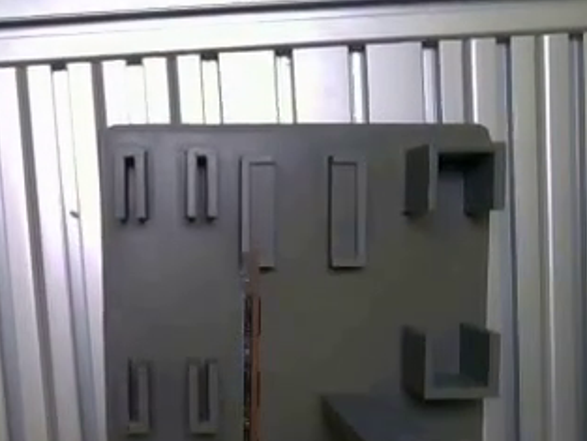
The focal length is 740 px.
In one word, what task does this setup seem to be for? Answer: Assembly
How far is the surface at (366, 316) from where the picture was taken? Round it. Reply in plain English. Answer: About 0.40 m from the camera.
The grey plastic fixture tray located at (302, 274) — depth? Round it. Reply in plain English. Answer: Around 0.40 m.
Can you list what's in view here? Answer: There is a dark grey board with raised slots and brackets, a thin brownish strip standing on it, and a ribbed silvery metal surface behind.
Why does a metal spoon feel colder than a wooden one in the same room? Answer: Metal conducts heat away from your hand faster than wood does, so it feels colder even at the same temperature.
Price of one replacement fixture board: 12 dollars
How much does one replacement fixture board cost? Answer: One replacement fixture board costs 12 dollars.
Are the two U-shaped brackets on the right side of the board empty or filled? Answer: Both of the U-shaped brackets look empty.
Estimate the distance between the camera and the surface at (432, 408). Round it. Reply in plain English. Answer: The surface at (432, 408) sits about 0.41 m away.
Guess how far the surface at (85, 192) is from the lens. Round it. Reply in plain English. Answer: Approximately 0.39 m.
